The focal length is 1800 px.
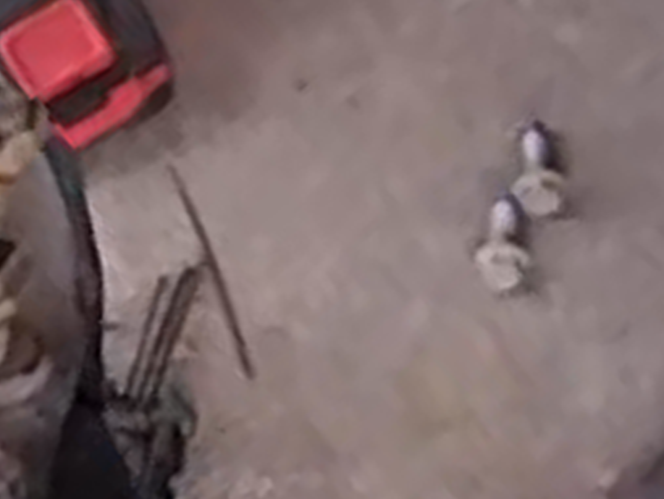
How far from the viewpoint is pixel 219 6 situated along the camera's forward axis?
70.7 cm

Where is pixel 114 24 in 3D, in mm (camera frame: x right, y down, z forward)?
(-78, -80, 641)

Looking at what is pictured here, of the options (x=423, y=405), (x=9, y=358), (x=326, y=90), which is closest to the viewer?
(x=9, y=358)

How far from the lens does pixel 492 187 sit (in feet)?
2.13

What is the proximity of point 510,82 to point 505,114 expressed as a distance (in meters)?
0.01

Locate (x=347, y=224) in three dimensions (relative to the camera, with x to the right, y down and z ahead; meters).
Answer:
(0.006, -0.009, 0.651)

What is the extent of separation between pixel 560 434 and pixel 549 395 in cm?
1.4

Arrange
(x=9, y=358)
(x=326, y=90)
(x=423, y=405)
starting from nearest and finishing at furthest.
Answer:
(x=9, y=358)
(x=423, y=405)
(x=326, y=90)

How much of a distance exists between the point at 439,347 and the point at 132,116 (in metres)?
0.15

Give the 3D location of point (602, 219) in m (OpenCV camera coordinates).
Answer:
(0.097, -0.011, 0.640)

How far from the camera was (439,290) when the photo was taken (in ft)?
2.08

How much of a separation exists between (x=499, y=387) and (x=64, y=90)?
0.19 meters

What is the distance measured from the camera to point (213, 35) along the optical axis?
0.70 metres

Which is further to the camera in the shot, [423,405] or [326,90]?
[326,90]

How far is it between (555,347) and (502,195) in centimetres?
6.1

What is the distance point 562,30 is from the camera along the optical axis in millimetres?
682

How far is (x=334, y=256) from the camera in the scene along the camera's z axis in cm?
64.6

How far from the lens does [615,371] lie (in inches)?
24.15

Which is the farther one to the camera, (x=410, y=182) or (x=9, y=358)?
(x=410, y=182)

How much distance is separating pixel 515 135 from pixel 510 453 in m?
0.12

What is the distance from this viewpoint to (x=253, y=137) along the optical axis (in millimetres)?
674

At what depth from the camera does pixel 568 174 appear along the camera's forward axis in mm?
652
